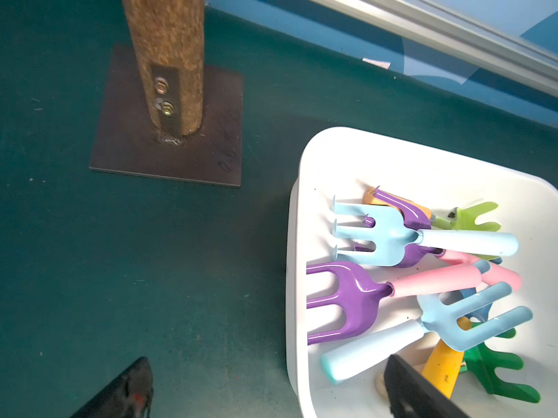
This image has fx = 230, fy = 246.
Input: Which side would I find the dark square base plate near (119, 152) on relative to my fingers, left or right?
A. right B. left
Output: B
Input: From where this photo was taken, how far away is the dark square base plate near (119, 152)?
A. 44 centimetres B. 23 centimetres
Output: B
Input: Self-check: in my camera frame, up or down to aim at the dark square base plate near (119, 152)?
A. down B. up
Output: B
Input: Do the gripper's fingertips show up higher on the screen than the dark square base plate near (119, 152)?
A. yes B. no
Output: B
